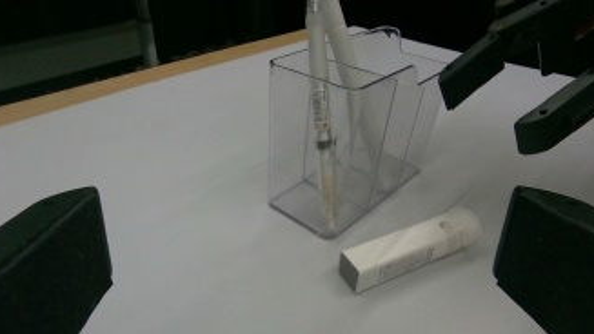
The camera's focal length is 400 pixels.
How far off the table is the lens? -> 7 inches
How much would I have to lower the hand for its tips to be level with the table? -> 4 inches
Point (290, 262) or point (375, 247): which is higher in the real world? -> point (375, 247)
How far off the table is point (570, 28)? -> 5 inches
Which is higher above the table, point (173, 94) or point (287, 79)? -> point (287, 79)
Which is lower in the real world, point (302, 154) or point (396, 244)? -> point (396, 244)
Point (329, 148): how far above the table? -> 3 inches
